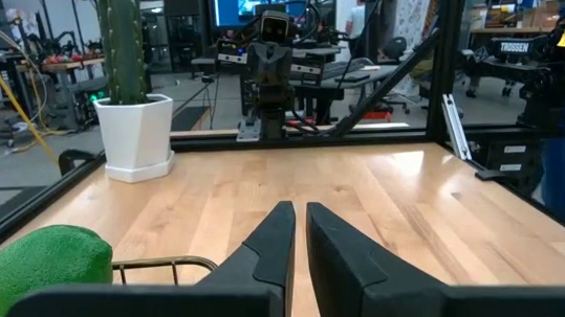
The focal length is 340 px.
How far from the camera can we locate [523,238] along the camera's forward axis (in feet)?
1.361

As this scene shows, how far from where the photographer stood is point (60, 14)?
4.895 meters

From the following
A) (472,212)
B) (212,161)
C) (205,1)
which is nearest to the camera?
(472,212)

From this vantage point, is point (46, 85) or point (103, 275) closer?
point (103, 275)

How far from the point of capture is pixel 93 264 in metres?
0.145

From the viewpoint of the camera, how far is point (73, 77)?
16.110 feet

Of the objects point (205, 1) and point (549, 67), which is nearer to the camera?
point (549, 67)

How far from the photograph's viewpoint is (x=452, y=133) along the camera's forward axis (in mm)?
713

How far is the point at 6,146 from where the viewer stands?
3.845m

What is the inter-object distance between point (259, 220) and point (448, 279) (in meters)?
0.237

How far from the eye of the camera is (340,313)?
7.2 centimetres

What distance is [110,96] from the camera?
1.941 feet

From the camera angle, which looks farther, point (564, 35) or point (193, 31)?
point (193, 31)

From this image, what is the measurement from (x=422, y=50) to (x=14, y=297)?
0.754 m

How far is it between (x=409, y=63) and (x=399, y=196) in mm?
329

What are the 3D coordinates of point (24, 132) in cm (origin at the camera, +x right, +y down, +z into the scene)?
(-324.2, -33.1, 408.2)

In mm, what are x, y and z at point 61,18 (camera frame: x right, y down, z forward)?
(-3312, -2104, 4907)

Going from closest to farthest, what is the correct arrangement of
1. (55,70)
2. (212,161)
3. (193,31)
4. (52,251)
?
(52,251) → (212,161) → (55,70) → (193,31)

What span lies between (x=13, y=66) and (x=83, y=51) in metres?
1.277

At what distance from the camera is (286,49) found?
1.814 ft

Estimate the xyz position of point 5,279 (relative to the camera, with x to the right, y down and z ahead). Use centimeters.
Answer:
(-11.6, 5.1, 13.5)

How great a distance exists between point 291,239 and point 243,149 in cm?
68.8

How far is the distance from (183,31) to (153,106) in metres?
5.495
